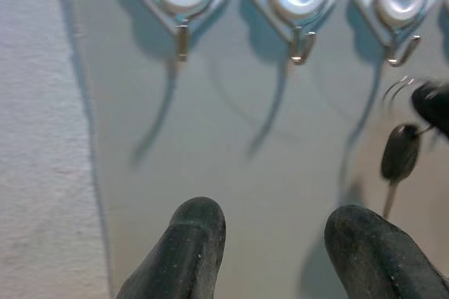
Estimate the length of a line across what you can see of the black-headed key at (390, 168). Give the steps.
True size ≈ 1.8 cm
Edge pixels: (380, 165), (410, 174)
Size in the image = √((410 − 380)² + (174 − 165)²) = 31 px
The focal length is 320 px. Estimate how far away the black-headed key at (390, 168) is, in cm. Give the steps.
Depth = focal length × true size / size in the image = 320 × 1.8 / 31 = 18.6 cm
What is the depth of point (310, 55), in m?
0.191
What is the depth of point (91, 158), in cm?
18.0
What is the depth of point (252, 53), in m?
0.182
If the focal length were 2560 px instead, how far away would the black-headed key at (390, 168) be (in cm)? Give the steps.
Depth = focal length × true size / size in the image = 2560 × 1.8 / 31 = 148.6 cm
